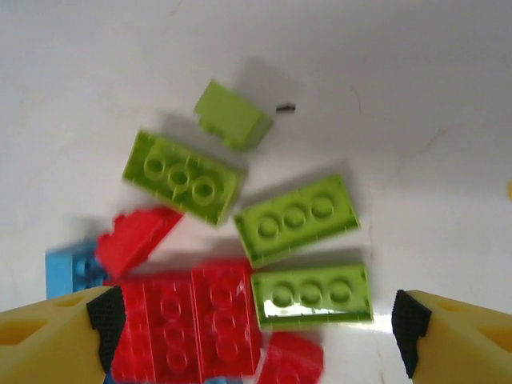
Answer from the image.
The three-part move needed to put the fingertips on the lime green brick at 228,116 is 1.5 centimetres left, 3.6 centimetres up and 8.7 centimetres forward.
